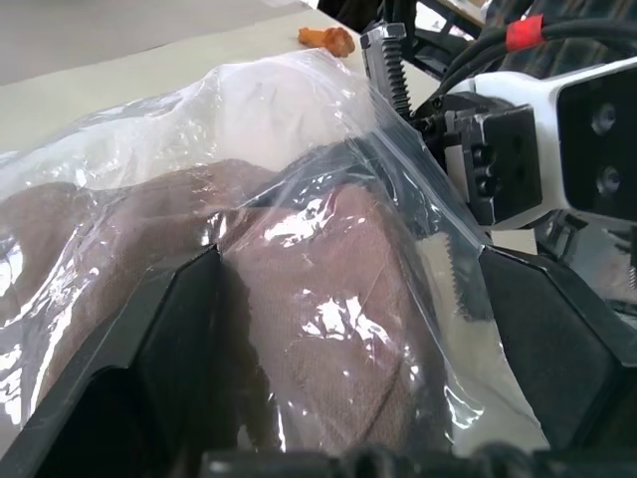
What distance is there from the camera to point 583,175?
0.403 feet

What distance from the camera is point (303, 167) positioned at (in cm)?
12.1

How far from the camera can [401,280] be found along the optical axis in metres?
0.091

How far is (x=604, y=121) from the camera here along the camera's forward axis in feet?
0.375

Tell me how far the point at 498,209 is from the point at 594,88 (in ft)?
0.145

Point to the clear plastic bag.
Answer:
(327, 128)

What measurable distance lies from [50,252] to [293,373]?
0.217 feet

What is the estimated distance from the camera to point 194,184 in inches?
4.68

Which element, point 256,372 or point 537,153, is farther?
point 537,153

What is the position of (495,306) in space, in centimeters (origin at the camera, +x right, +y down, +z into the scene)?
(4.1, 1.6, 9.1)

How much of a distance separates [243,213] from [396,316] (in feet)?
0.173

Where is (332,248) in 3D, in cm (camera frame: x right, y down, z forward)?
(0.4, 0.3, 9.9)

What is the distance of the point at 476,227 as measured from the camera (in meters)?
0.131

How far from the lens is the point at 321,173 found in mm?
117

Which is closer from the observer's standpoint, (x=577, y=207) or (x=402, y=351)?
(x=402, y=351)

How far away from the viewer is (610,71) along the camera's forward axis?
113 mm

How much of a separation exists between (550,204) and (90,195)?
14.9cm

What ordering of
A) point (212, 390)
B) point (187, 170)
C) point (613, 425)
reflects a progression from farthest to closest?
point (187, 170)
point (212, 390)
point (613, 425)
